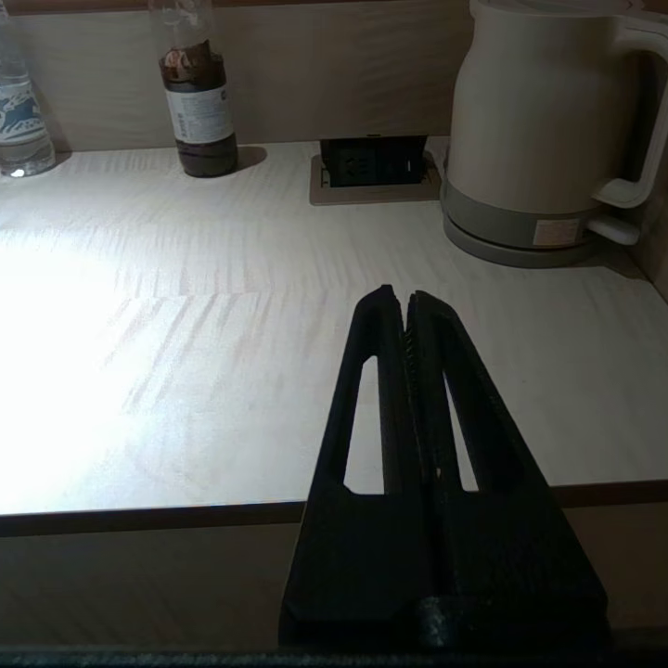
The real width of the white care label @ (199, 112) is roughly 5.9 cm.
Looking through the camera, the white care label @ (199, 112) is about 61.0 cm away.
